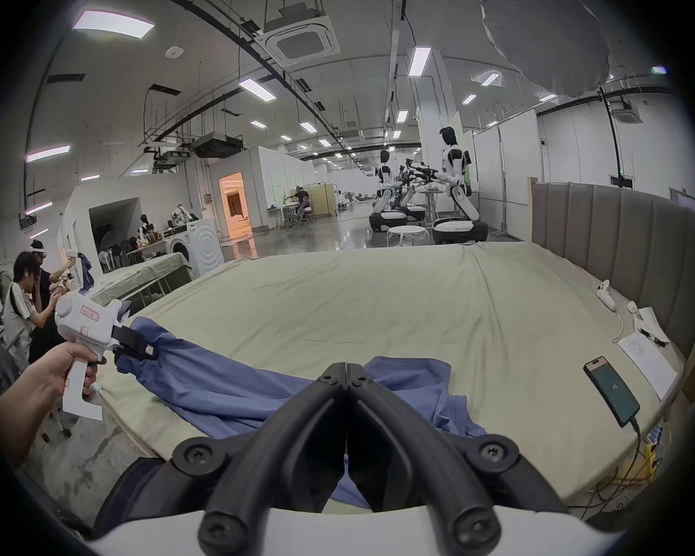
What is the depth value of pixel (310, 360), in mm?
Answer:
Estimated at 391 millimeters.
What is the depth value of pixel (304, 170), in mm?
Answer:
Estimated at 7539 millimeters.
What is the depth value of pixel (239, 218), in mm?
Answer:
Estimated at 7213 millimeters.
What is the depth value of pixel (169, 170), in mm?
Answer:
Estimated at 5305 millimeters.
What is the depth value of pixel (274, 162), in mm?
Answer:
Estimated at 7119 millimeters.
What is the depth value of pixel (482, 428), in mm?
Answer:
Estimated at 193 millimeters.
